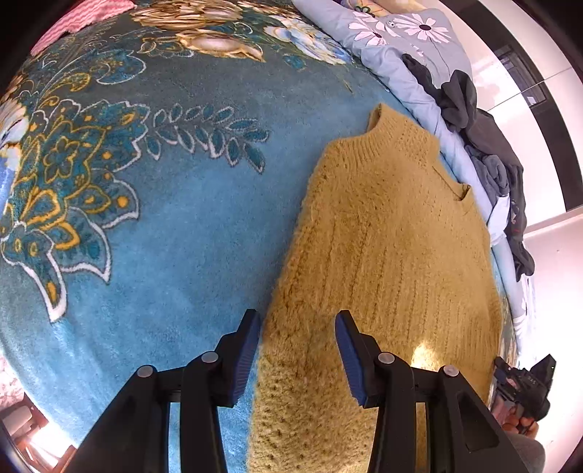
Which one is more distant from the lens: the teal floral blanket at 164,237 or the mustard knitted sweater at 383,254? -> the mustard knitted sweater
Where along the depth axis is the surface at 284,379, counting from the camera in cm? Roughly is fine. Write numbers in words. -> twelve centimetres
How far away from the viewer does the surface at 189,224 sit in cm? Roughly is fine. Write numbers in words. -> twelve centimetres
